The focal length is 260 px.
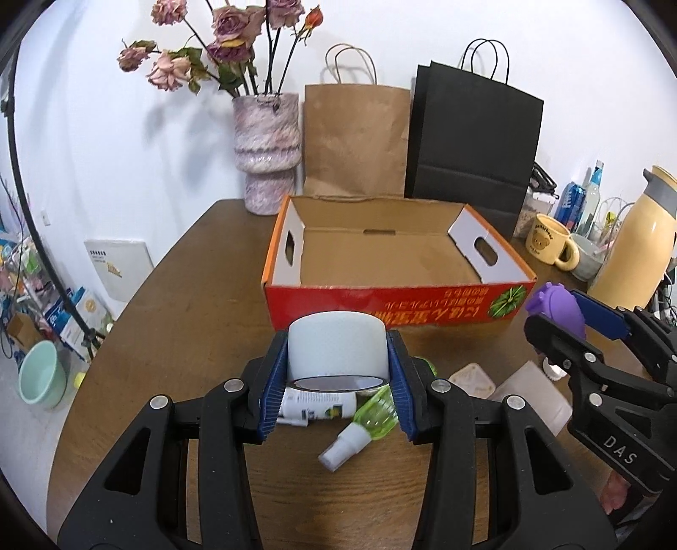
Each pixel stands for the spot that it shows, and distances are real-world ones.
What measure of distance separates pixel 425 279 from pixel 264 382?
0.322m

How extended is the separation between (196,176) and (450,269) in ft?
1.976

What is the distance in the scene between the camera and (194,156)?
1.722ft

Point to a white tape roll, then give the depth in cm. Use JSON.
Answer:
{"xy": [337, 351], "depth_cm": 9.0}

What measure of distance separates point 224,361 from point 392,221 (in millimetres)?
349

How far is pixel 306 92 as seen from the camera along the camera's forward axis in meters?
0.416

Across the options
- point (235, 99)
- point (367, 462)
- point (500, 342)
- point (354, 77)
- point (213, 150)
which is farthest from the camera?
point (213, 150)

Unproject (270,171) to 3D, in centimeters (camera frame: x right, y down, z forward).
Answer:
(-11.8, -17.2, 43.0)

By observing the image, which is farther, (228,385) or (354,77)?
(354,77)

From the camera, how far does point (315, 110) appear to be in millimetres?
432

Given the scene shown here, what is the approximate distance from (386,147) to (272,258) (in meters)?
0.322

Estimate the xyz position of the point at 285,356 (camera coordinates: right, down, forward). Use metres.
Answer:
(-0.021, 0.036, 0.100)

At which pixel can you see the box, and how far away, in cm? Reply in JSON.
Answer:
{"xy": [394, 303], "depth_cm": 25.2}

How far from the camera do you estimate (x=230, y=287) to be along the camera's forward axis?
327 millimetres

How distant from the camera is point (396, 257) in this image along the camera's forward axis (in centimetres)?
40.1

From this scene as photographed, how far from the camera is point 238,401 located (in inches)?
2.71

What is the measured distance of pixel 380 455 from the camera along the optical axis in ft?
0.565

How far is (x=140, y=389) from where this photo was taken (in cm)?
19.1

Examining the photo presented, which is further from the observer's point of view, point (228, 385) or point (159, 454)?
point (228, 385)
